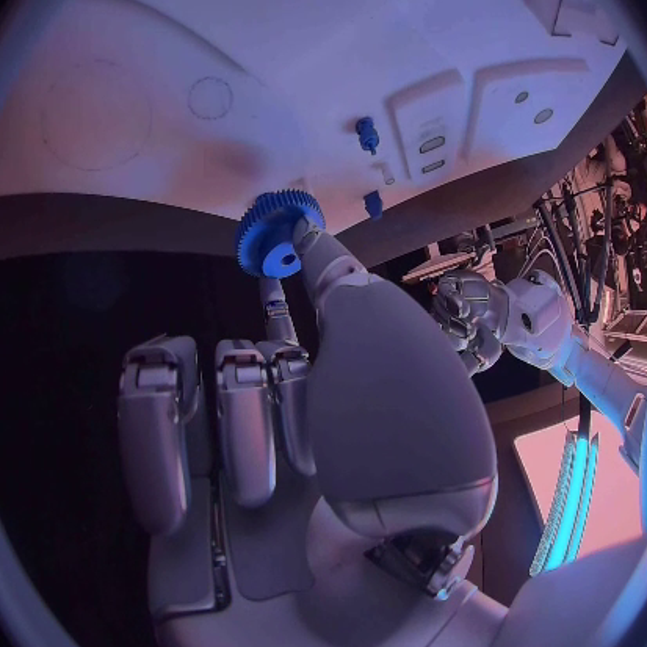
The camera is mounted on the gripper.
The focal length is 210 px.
Seen from the camera, which is farther off, the point at (303, 159) or the point at (195, 224)?
The point at (195, 224).
Depth comparison between the point at (187, 143) and the point at (451, 187): which is farther?
The point at (451, 187).
For this image, determine the depth of the point at (431, 267). (Unit: meters)
Around 1.387 metres.
Estimate the distance from the camera to the point at (285, 118). (Unit: meters)
Around 0.103 metres.
How far is the point at (379, 235) from me, looking through this camera in meters?
Around 0.398 metres.
